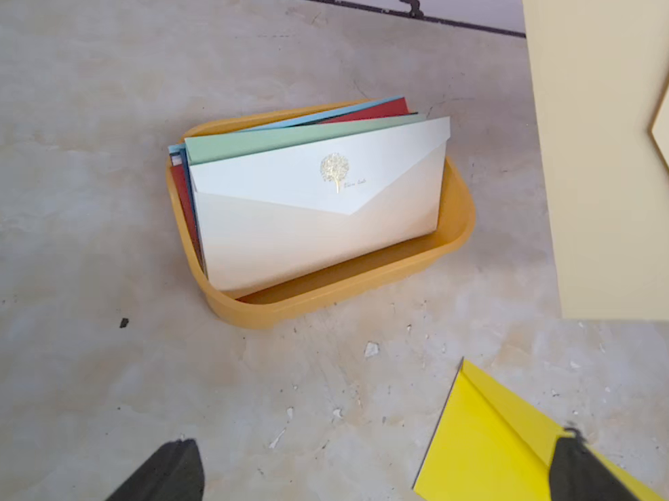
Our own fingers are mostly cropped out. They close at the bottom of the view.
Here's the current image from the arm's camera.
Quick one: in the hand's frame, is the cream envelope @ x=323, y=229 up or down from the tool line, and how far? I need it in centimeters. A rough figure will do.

9 cm down

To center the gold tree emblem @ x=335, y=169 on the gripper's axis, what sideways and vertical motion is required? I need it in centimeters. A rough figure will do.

2 cm left, then 5 cm down

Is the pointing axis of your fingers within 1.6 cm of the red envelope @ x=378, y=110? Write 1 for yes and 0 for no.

0

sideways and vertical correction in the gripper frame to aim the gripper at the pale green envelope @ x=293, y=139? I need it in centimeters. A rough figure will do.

6 cm left, then 3 cm down

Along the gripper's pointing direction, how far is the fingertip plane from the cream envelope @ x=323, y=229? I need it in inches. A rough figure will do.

Roughly 10 in

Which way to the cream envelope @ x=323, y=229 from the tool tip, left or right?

Left

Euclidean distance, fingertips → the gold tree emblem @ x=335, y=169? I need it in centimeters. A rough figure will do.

Roughly 27 cm

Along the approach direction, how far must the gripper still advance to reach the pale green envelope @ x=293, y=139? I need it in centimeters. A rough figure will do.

Roughly 29 cm

